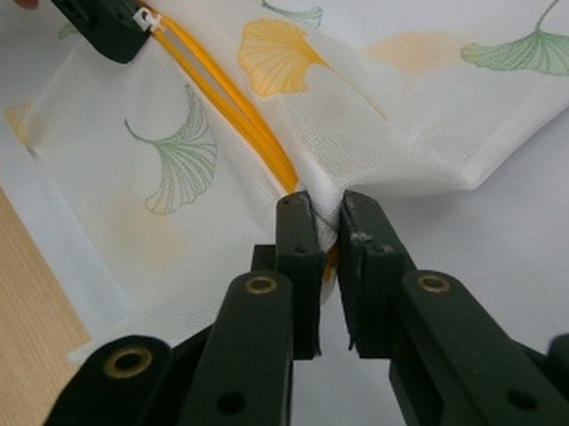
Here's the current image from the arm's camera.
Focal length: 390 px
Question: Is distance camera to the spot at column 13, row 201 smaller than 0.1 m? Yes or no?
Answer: no

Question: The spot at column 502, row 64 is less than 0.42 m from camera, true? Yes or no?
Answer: yes

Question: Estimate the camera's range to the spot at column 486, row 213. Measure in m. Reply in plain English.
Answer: 0.152 m, roughly.

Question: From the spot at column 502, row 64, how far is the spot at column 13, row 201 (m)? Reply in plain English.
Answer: 0.261 m or so.

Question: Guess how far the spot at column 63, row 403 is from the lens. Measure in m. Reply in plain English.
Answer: 0.051 m or so.

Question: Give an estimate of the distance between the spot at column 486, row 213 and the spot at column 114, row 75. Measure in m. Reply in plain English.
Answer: They're about 0.192 m apart.

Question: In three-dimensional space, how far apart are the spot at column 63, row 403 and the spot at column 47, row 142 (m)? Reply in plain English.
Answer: 0.216 m or so.

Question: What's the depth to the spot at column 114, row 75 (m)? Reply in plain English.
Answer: It's roughly 0.204 m from the lens.

